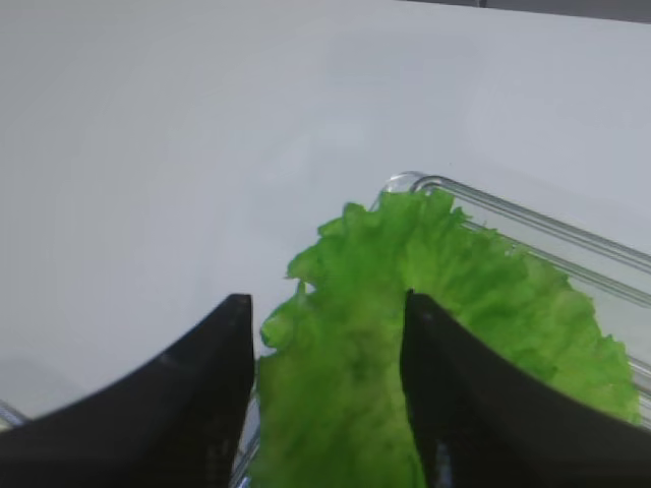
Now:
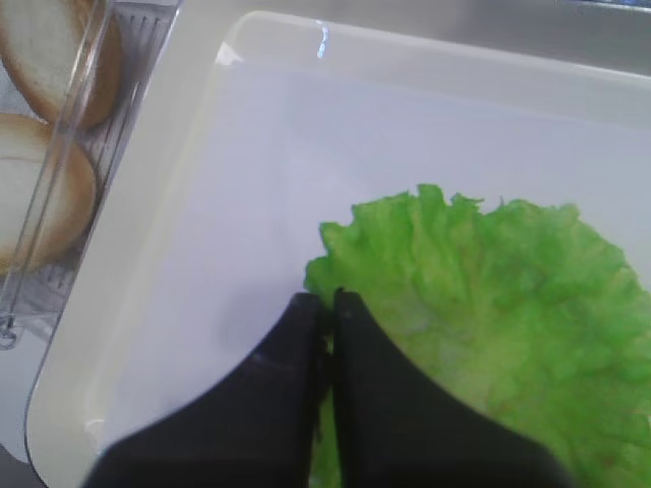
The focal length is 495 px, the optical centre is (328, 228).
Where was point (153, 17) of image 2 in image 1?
out of view
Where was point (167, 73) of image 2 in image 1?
out of view
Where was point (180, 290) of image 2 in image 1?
out of view
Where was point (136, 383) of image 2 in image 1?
out of view
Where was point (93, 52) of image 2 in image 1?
out of view
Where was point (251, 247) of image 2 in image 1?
out of view
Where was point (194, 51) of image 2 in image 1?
out of view
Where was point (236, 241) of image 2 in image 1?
out of view
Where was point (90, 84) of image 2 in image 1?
out of view
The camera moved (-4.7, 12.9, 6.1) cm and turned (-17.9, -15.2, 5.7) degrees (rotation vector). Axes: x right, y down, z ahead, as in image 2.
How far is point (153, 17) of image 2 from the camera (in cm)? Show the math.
In image 1: out of view, so can't triangulate
Depth by eye ≈ 28.2 cm
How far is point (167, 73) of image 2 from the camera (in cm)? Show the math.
In image 1: out of view, so can't triangulate
Depth by eye ≈ 23.7 cm
